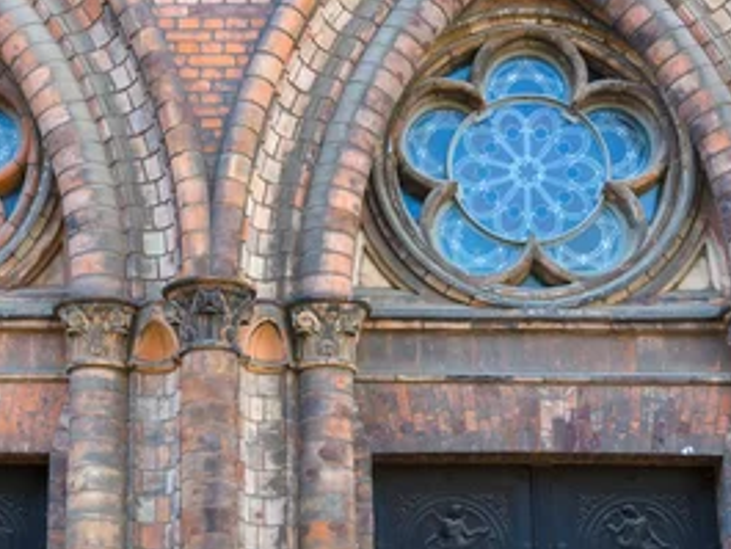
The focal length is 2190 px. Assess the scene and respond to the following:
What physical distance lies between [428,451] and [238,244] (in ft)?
4.44

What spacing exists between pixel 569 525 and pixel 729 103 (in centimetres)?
224

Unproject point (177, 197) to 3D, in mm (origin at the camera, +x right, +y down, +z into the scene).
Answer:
(-902, -372, 10501)

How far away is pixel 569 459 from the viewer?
10.7 metres

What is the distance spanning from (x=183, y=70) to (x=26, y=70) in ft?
2.60

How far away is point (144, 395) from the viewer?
10333 millimetres

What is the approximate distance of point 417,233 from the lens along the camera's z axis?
36.2 feet

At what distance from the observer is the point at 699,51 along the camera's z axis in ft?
36.5

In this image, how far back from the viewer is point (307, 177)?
35.2 feet

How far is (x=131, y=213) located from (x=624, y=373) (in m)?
2.53

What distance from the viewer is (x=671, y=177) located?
11.3m

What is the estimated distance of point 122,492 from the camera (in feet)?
33.3

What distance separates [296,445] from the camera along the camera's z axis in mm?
10278

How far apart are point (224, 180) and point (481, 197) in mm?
1492

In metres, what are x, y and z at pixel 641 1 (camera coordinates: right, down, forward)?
(1.39, -1.38, 11.19)

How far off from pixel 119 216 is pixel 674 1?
10.0ft

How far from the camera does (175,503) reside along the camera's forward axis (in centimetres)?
1008

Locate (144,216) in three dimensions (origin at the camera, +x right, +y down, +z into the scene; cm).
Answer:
(-108, -28, 1064)
